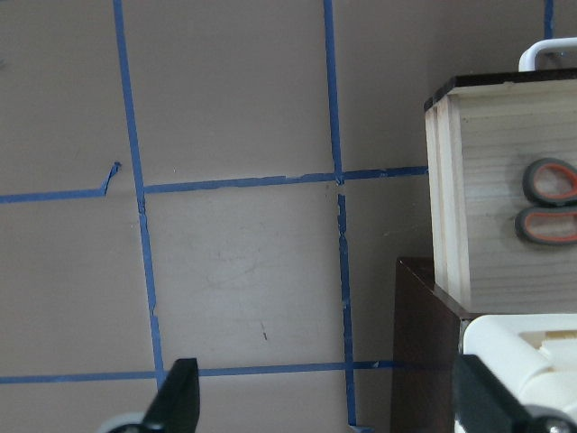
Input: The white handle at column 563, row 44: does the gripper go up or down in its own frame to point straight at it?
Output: Up
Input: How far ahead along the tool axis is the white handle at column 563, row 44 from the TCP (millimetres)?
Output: 282 millimetres
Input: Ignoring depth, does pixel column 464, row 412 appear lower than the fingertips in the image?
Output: Yes
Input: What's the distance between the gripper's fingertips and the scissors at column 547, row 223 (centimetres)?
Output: 31.9 centimetres
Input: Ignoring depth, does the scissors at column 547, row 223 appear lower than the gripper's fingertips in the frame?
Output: No
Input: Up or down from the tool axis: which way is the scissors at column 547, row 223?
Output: Up
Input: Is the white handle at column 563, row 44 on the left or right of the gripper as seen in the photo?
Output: Right
